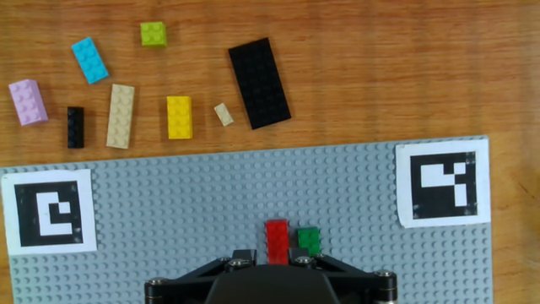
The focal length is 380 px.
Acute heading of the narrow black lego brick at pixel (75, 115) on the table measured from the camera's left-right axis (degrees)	87
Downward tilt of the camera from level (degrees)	87
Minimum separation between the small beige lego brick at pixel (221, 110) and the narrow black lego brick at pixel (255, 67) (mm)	12
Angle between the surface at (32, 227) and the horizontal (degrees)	0
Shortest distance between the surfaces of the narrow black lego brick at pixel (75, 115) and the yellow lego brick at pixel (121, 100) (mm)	18
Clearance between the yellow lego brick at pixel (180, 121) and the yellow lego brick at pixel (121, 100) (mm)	27
